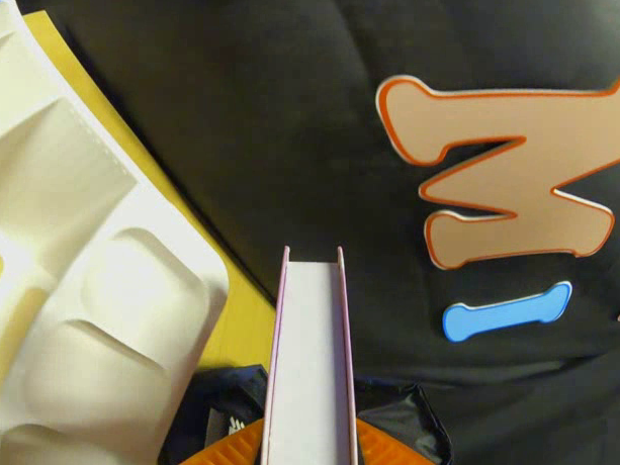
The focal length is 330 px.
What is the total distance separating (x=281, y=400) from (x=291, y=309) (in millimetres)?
49

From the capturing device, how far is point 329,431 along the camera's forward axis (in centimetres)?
9.1

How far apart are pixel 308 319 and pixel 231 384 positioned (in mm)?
310

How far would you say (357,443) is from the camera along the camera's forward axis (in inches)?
3.61

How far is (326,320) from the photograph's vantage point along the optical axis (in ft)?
0.45

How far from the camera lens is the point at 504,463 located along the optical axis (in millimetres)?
628

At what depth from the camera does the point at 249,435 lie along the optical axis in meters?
0.10

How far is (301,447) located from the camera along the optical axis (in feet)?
0.28

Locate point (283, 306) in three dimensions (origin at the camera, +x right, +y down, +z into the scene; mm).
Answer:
(-12, 38, 143)

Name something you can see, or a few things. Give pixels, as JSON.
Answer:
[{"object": "black cloth booth wall", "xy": [295, 118]}]

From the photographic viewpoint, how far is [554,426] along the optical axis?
0.54 metres

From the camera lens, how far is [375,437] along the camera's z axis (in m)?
0.10

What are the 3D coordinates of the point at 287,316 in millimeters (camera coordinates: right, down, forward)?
(-10, 42, 137)
